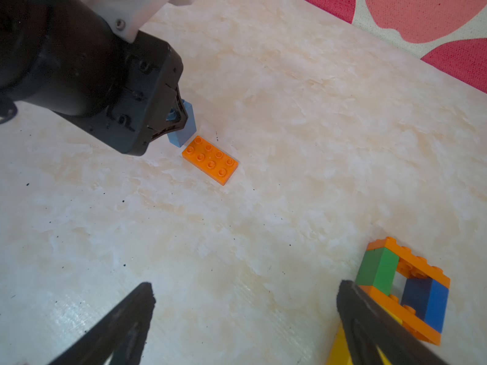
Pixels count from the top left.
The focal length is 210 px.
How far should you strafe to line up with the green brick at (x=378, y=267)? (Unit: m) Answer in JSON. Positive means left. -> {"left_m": -0.129}
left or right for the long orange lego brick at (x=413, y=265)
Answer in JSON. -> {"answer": "right"}
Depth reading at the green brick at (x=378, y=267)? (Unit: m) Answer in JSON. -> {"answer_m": 0.199}
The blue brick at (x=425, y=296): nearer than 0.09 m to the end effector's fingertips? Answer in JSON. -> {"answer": false}
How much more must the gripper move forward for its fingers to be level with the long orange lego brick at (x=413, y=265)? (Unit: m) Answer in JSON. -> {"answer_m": 0.084}
